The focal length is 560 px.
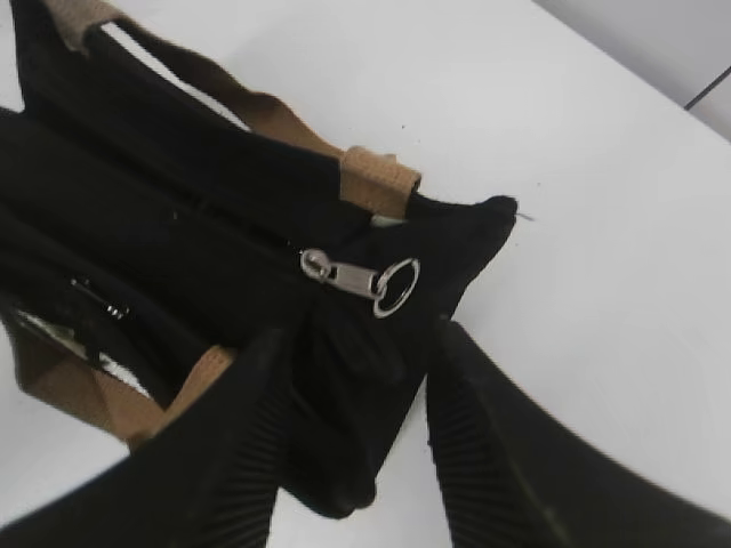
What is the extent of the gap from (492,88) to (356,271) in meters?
0.293

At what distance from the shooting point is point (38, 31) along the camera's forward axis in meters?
0.208

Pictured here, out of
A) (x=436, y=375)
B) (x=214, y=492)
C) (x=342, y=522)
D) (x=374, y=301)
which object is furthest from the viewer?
(x=342, y=522)

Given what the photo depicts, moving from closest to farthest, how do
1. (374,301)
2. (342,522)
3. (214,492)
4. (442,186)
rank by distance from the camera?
(214,492)
(374,301)
(342,522)
(442,186)

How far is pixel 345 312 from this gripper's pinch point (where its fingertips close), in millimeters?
74

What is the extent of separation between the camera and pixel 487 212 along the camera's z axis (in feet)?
0.622

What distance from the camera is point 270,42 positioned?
1.399 feet

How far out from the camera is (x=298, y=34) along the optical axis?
0.430 meters

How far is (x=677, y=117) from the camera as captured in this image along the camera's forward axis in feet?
1.392

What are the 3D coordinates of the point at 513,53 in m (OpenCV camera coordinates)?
(0.112, -0.155, 0.435)

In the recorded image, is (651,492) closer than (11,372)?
Yes

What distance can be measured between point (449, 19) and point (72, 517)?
44.7cm

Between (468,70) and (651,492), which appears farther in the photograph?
(468,70)

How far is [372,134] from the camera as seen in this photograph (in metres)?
0.407

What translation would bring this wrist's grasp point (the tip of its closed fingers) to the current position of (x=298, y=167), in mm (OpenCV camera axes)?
(-23, -56, 77)

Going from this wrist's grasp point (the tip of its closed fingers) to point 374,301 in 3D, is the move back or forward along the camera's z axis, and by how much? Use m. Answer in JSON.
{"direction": "forward", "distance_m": 0.067}

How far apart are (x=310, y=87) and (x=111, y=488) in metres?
0.382

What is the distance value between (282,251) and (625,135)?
12.63 inches

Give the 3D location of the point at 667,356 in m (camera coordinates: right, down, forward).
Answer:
(0.194, 0.067, 0.367)

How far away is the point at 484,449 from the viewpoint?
0.256ft

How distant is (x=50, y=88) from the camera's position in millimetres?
201

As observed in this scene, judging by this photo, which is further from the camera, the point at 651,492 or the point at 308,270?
the point at 308,270

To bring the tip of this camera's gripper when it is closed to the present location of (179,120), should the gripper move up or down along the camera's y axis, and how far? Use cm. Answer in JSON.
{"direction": "up", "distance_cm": 7.2}

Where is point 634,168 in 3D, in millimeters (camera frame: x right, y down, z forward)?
(193, -62, 409)

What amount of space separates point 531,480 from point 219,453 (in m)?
0.039

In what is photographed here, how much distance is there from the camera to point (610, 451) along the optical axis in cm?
34.8

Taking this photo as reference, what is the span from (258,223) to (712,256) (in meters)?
0.335
